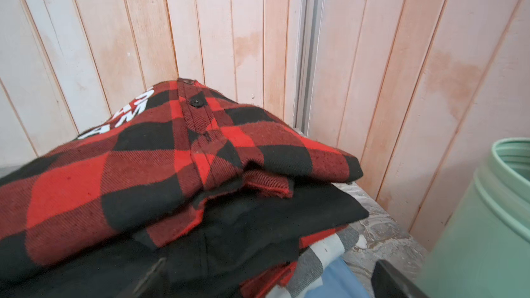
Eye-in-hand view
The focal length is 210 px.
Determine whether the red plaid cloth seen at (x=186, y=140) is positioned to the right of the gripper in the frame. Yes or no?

no

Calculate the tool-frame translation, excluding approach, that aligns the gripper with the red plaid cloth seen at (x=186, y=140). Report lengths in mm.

65 millimeters to the left / 24 millimeters up

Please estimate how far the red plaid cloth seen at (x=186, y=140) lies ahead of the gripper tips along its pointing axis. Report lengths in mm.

82 millimeters

